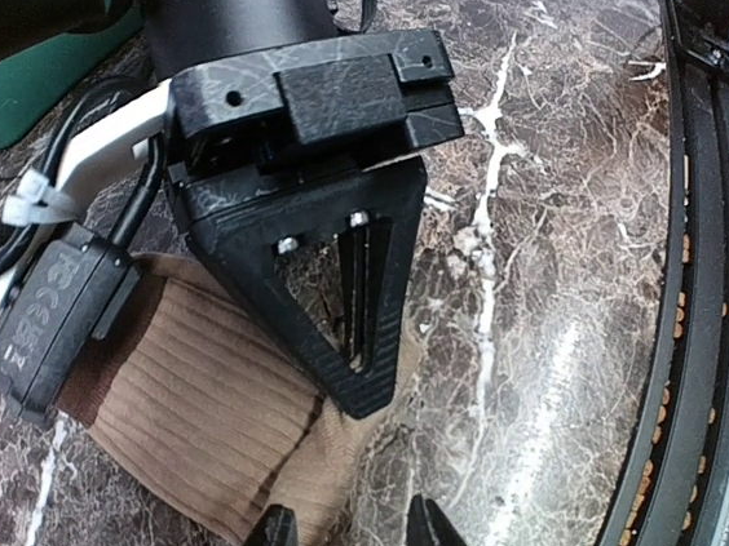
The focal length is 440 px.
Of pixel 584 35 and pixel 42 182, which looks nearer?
pixel 42 182

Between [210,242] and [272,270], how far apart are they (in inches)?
0.71

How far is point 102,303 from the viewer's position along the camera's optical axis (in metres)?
0.094

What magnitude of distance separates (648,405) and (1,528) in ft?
0.943

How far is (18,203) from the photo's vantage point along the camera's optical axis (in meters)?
0.075

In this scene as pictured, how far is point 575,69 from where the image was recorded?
25.3 centimetres

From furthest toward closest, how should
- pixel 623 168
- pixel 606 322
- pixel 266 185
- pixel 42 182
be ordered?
pixel 623 168, pixel 606 322, pixel 266 185, pixel 42 182

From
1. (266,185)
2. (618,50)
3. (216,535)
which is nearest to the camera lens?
(266,185)

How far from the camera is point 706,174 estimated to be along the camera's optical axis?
0.212 m

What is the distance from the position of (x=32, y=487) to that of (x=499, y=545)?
19.2 cm

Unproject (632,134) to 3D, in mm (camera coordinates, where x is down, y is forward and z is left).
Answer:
(-83, 226, -162)

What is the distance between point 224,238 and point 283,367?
77mm

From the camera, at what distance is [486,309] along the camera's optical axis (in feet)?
0.578

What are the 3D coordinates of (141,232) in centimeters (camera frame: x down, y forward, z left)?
(-2.0, 19.6, 10.8)

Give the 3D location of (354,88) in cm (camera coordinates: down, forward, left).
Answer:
(-3.7, 8.5, 0.2)

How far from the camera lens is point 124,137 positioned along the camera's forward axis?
88mm

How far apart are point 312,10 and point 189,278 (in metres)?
0.117

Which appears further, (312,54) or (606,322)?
(606,322)

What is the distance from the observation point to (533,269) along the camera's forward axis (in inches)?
7.26

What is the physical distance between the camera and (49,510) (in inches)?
5.27

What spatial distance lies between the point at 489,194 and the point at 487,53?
0.120 metres

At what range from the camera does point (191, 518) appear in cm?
13.6

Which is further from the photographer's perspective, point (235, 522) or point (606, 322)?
point (606, 322)
